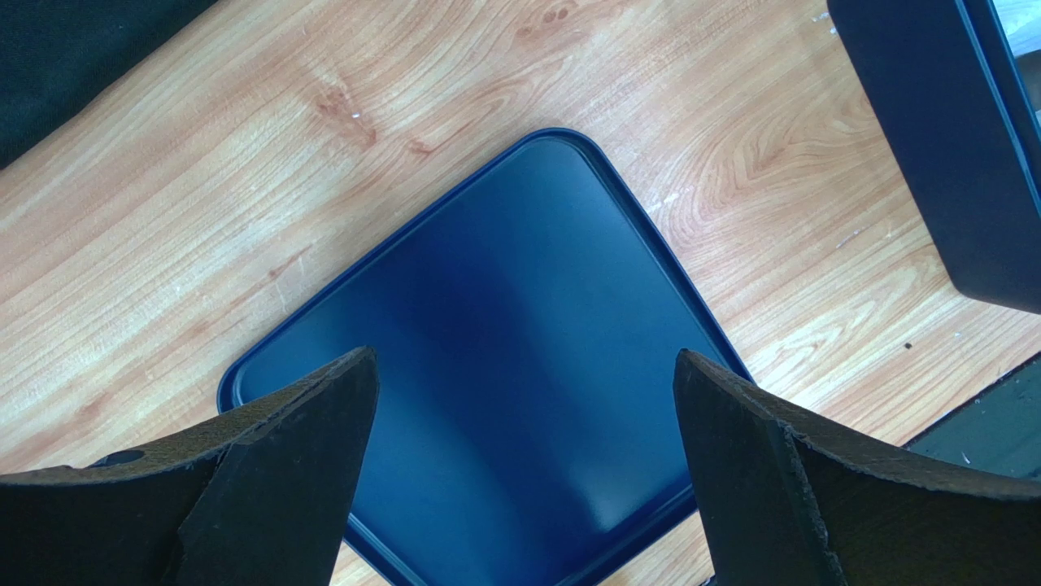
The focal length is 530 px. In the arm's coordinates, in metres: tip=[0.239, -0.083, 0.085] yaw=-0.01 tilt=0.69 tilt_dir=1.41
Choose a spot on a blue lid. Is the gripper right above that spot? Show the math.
Blue lid: at (514, 306)
Where the gripper would land: (503, 306)
Error right in the picture ≈ 0.004 m
Error up in the picture ≈ 0.000 m
Picture right, in the arm's axes = (cos(yaw), sin(yaw)) = (cos(-0.01), sin(-0.01)) = (1.000, -0.010)
Picture up, in the arm's axes = (-sin(yaw), cos(yaw)) = (0.010, 1.000)
Move = error right × picture right + error up × picture up = 0.004 × (1.000, -0.010) + 0.000 × (0.010, 1.000) = (0.004, 0.000) m
New position = tip + move = (0.239, -0.083) + (0.004, 0.000) = (0.243, -0.083) m
Length of the move = √(0.004² + 0.000²) = 0.004 m
Lined up (within 0.02 m)? 0.004 < 0.02, so yes
